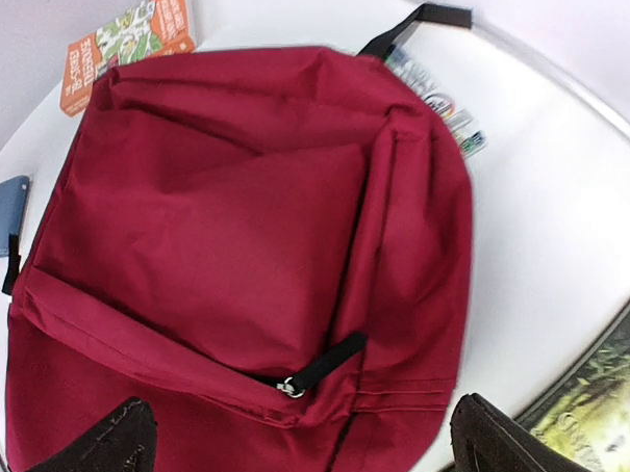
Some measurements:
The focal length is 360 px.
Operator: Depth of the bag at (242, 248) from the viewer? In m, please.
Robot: Looks like 0.203 metres.
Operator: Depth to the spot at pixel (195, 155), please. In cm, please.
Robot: It's 24.4 centimetres away.
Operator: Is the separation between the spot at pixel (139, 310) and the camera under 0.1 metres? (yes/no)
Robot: No
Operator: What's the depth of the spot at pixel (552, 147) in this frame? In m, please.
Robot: Somewhere near 0.253 metres.
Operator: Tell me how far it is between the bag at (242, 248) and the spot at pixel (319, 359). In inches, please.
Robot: Roughly 3.0 inches in a straight line.
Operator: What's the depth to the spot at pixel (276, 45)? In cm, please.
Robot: Around 34.2 centimetres.
